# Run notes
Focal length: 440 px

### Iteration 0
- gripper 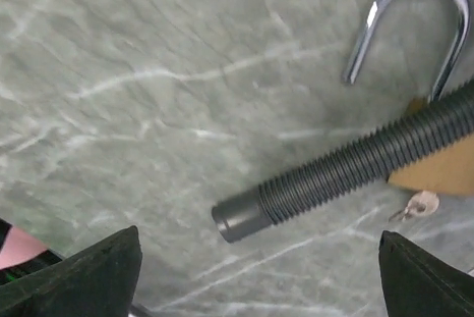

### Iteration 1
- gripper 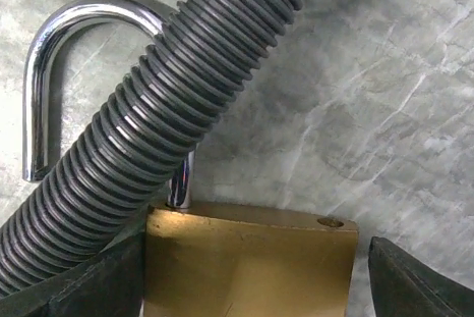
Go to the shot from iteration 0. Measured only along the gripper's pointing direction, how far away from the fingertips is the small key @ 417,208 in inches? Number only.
3.5

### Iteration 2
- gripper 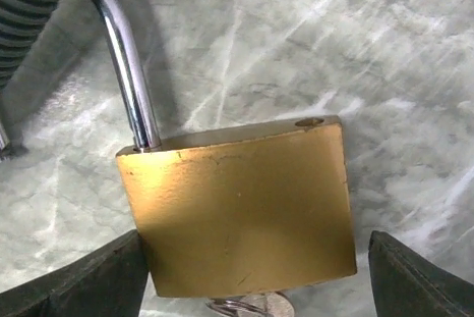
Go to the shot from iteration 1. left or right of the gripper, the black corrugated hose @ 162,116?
left
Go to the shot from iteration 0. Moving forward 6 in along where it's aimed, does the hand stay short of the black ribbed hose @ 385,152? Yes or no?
No.
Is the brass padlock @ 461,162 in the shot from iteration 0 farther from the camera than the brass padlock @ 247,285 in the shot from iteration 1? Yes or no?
Yes.
